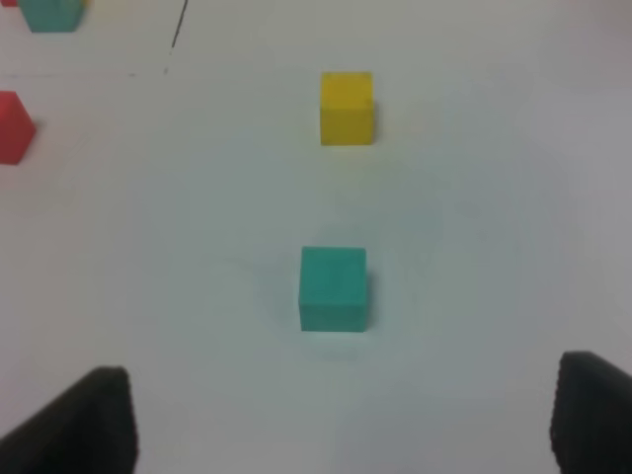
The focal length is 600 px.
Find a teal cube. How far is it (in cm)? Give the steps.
Pixel: (334, 287)
Edges: (334, 247), (334, 331)
Span in the image = 331 - 247 = 84 px
Real span ≈ 5.2 cm
Distance = focal length × real span / span in the image = 600 × 5.2 / 84 = 37.1 cm
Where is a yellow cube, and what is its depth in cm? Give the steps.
Pixel: (348, 107)
Edges: (347, 72), (347, 145)
Span in the image = 145 - 72 = 73 px
Real span ≈ 5.5 cm
Distance = focal length × real span / span in the image = 600 × 5.5 / 73 = 45.2 cm
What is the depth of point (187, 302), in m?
0.394
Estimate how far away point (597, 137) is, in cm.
47.2
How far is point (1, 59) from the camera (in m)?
0.541
